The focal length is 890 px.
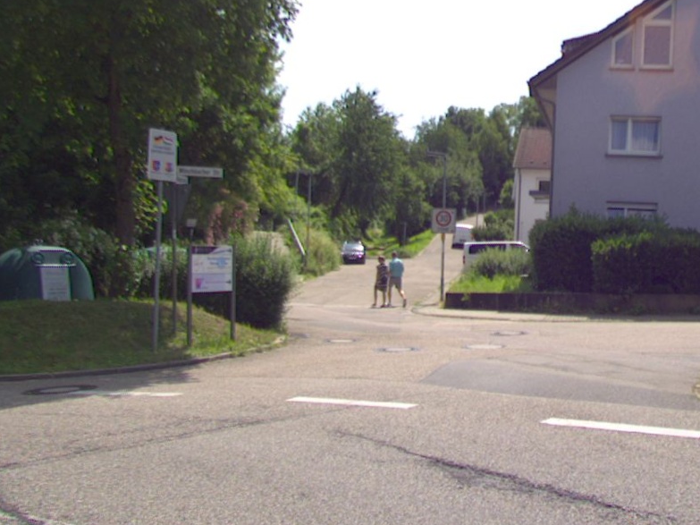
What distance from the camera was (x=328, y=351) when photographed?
16.1m

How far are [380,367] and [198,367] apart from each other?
2858 millimetres

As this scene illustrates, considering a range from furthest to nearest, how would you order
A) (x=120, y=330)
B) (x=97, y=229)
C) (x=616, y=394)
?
(x=97, y=229) > (x=120, y=330) > (x=616, y=394)

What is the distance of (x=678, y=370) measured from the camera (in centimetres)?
1169

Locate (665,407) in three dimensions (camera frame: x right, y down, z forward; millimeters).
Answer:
(3165, 1420, 8549)

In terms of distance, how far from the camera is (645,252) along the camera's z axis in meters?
23.4

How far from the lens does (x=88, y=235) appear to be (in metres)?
23.0

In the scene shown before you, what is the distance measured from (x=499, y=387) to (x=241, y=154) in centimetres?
1639

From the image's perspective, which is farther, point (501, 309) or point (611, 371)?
point (501, 309)

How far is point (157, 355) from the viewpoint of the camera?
14.4m

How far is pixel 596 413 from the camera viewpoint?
843cm

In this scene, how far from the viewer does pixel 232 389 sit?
1137 cm

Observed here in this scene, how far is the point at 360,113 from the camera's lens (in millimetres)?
79147

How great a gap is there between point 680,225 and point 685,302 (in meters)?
5.34

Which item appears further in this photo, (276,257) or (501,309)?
(501,309)

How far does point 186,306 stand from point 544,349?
6.87m

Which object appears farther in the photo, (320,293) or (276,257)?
(320,293)

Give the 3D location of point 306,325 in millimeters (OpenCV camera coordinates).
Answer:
(-985, 1492, 22440)

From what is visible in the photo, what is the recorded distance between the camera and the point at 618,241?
23.9 meters

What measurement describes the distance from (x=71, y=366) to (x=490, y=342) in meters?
7.22

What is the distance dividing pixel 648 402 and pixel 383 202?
69919 millimetres

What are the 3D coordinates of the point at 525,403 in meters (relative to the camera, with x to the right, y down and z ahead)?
(1.83, 1.44, 9.16)

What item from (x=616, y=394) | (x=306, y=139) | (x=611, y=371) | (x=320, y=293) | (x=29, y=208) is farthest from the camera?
(x=306, y=139)
